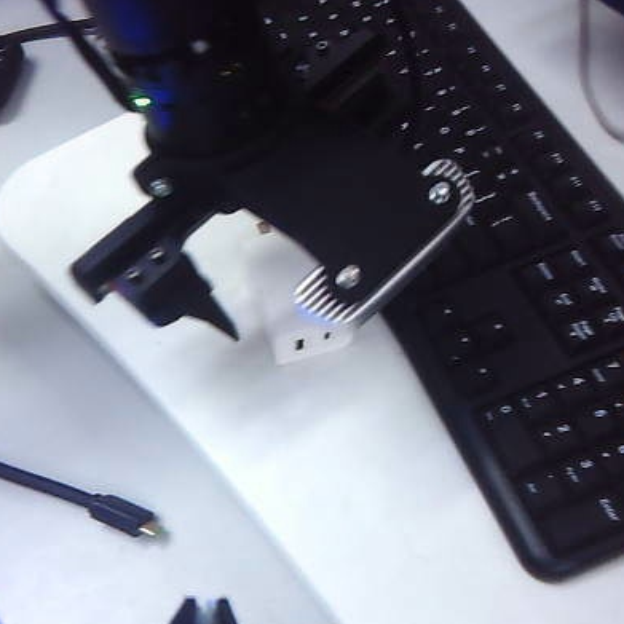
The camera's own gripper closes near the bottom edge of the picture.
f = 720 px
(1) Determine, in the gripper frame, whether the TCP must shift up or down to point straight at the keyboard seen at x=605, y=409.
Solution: Move the gripper down.
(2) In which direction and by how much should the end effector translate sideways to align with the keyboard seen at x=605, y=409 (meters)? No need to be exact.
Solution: For the keyboard seen at x=605, y=409: 0.16 meters right.
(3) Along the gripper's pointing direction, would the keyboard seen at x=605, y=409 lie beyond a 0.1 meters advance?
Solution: yep
